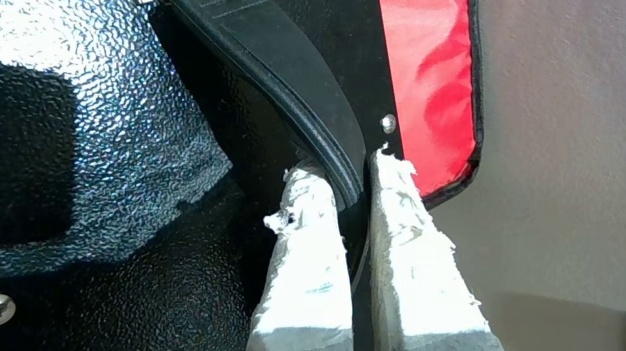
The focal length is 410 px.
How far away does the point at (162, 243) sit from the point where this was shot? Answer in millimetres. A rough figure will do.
About 147 mm
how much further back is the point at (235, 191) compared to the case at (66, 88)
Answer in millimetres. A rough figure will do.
About 37 mm
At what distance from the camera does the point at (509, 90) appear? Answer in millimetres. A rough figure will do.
About 335 mm
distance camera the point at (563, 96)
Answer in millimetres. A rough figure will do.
About 312 mm
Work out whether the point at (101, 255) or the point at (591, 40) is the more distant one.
The point at (591, 40)
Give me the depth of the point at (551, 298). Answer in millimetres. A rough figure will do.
About 404 mm
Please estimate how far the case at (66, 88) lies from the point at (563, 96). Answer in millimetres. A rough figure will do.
About 324 mm
